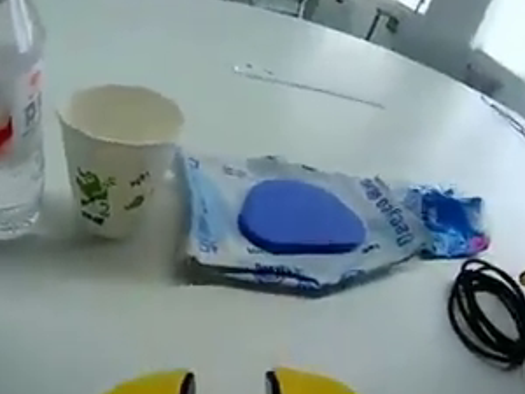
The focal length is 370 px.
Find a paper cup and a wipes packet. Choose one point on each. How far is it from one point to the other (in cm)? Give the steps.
Paper cup: at (116, 156), depth ~ 18.3 cm
Wipes packet: at (282, 218), depth ~ 27.8 cm
Gap across the image ~ 10.3 cm
Depth gap = 27.8 - 18.3 = 9.5 cm
Total distance = sqrt(gap across the image**2 + depth gap**2) = sqrt(10.3**2 + 9.5**2) = 14.0 cm
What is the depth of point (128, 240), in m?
0.237
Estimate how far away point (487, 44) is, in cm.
229.9
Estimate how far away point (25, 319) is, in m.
0.174
